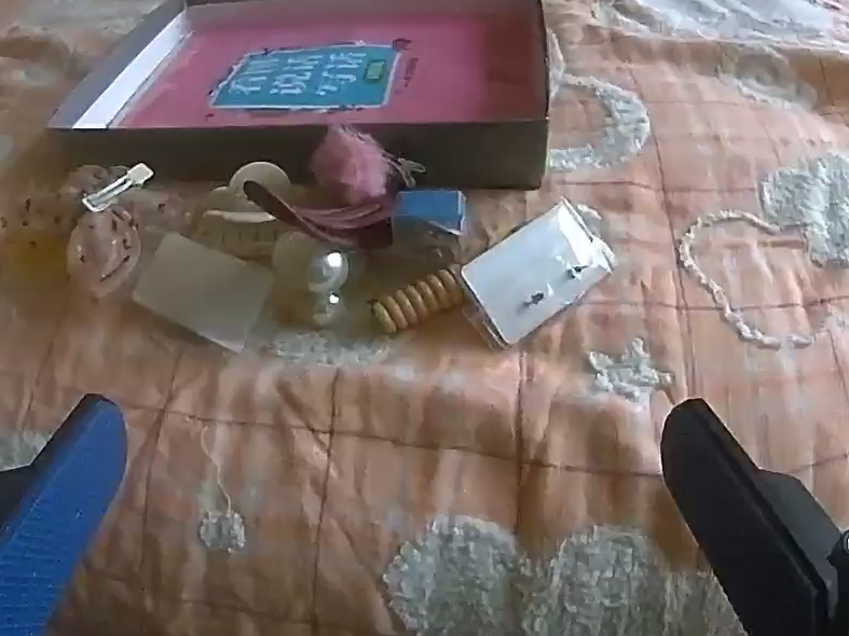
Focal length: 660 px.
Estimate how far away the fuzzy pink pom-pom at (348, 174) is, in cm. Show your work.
Physical size ≈ 3.2 cm
Opposite edges: (335, 197), (371, 138)
Apparent size = √((371 - 335)² + (197 - 138)²) = 69 px
Depth = focal length · physical size / apparent size = 660 · 3.2 / 69 = 30.6 cm
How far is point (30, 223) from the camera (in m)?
0.31
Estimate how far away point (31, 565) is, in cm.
7.5
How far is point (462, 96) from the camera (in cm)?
41.5
